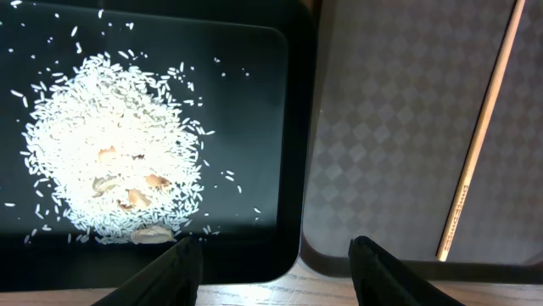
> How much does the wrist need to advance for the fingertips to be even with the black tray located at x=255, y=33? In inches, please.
6 in
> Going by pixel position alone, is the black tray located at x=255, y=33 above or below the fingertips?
Above
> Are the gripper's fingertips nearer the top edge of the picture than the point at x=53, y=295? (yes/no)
Yes
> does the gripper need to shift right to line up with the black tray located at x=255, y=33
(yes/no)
No
